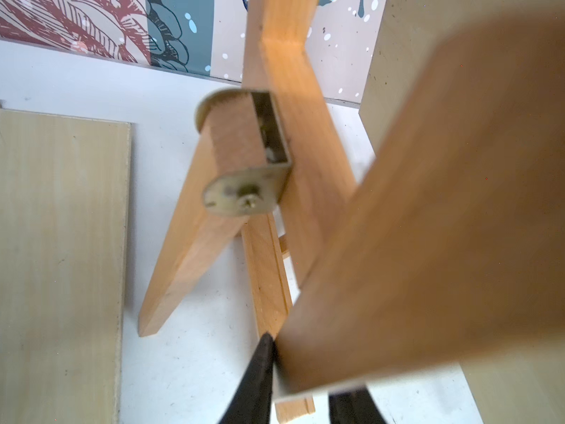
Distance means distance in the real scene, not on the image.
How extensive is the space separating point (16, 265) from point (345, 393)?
0.876 feet

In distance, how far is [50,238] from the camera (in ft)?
0.727

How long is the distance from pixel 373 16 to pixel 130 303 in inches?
20.94

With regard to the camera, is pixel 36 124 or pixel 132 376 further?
pixel 36 124

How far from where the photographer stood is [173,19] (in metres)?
0.348

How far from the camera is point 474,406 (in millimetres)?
295

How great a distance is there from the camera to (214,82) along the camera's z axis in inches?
15.39

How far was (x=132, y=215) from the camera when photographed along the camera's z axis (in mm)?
260

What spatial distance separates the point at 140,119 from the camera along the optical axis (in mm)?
314

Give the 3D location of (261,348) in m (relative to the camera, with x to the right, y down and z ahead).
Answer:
(-0.007, 0.044, 0.084)

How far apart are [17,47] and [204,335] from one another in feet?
1.250

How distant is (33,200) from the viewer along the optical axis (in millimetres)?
230

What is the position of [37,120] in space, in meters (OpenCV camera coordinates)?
(-0.249, -0.088, 0.261)

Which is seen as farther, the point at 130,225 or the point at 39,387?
the point at 130,225

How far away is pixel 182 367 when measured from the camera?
21.8 cm

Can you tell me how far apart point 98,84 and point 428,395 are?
1.785 ft

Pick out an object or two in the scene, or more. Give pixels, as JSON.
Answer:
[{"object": "brass hinge bracket", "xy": [244, 191]}]

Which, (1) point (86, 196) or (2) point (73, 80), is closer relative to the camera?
(1) point (86, 196)
